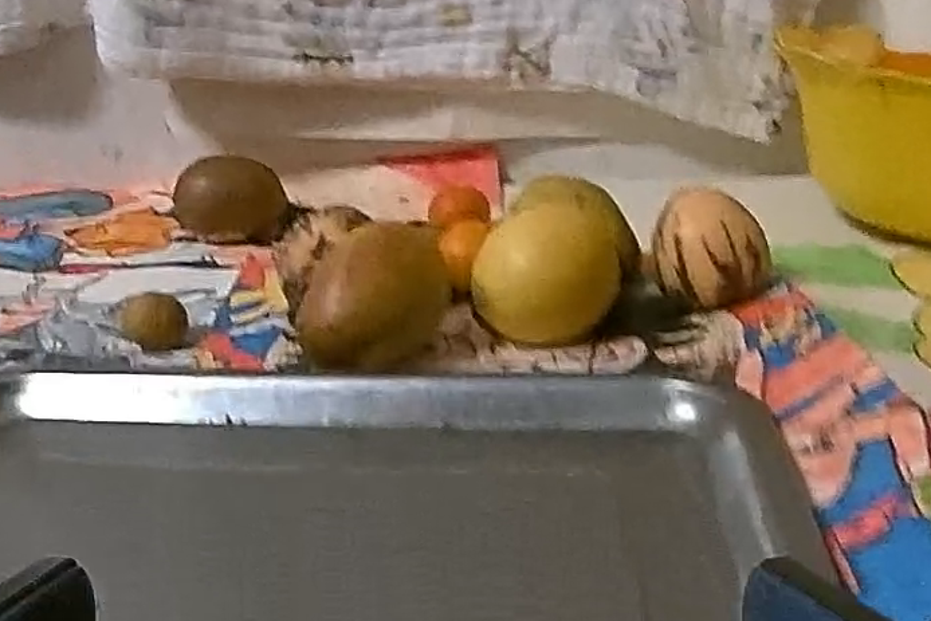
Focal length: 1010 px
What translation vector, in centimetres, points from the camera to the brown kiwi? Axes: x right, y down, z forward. -10.8, -7.4, 56.1
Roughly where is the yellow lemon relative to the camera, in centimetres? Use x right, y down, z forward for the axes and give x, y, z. 4.9, -2.1, 39.6
